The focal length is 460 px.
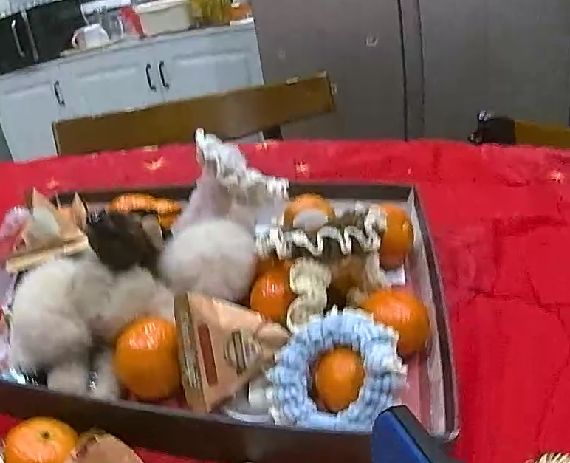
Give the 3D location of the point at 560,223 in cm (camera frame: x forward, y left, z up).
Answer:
(34.4, -24.3, 1.3)

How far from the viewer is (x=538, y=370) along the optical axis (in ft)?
0.741

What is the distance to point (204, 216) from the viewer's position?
0.259 metres

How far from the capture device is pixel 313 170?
0.453m

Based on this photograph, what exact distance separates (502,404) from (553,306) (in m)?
0.096

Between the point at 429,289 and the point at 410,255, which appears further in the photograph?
the point at 410,255

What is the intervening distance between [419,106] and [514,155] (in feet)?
2.581

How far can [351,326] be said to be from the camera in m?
0.202

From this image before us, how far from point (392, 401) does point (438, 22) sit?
3.714 feet

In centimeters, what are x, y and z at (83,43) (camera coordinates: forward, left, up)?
(172.2, 82.2, 84.4)

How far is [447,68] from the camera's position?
3.669 feet

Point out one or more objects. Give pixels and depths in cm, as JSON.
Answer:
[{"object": "dark tray", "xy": [108, 416], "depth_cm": 18.5}, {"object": "fluffy grey plush toy", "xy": [94, 301], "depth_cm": 21.2}]

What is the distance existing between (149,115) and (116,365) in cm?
64.1

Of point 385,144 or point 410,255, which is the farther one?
point 385,144

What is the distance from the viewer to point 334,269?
234 mm

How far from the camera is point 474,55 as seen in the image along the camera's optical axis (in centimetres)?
108.3

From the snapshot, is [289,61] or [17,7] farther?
[17,7]

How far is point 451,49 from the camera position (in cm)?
108.7
